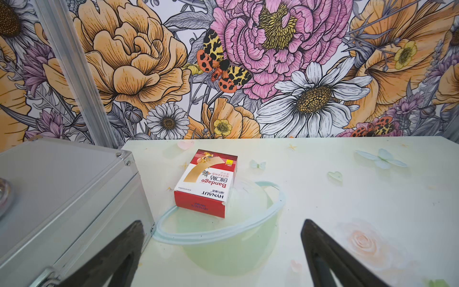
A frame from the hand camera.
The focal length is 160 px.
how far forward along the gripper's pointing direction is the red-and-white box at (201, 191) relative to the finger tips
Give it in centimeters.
Roughly 16.5 cm
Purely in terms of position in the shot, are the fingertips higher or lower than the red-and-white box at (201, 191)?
Lower
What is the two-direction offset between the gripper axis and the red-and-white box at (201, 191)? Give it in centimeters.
Left 4.3 cm / down 13.1 cm
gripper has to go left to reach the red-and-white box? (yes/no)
Yes
